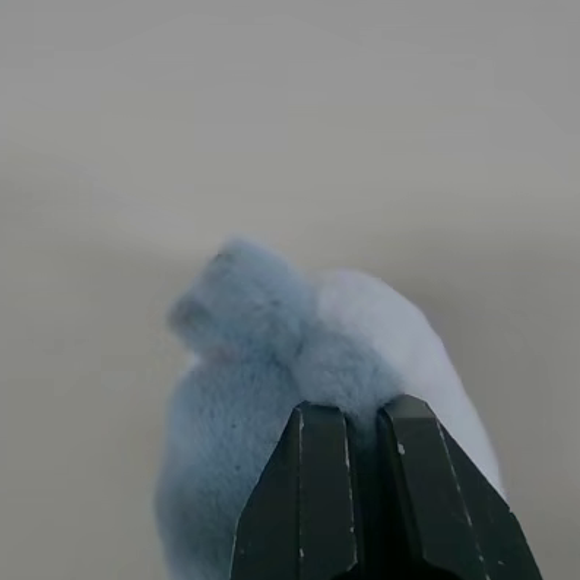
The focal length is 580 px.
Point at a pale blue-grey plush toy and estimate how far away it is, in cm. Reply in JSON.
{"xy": [279, 339], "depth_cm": 9.5}
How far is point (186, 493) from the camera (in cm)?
9.6
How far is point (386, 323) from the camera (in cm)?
9.7
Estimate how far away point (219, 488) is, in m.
0.09
